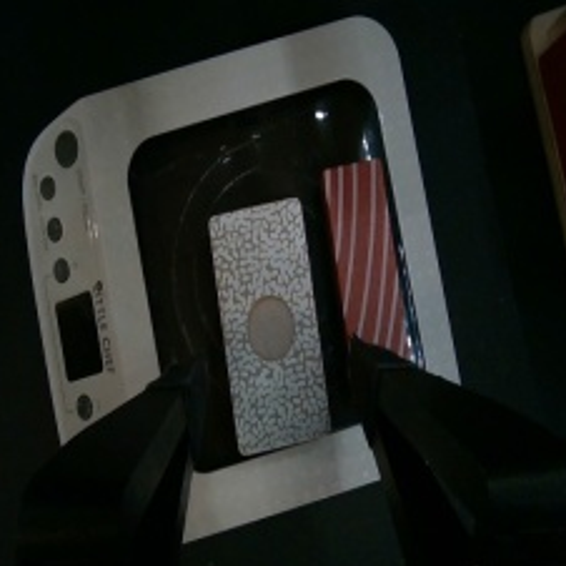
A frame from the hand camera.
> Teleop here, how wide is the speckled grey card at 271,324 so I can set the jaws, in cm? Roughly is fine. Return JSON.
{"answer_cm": 4}
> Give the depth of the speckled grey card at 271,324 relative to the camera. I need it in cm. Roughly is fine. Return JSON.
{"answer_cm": 17}
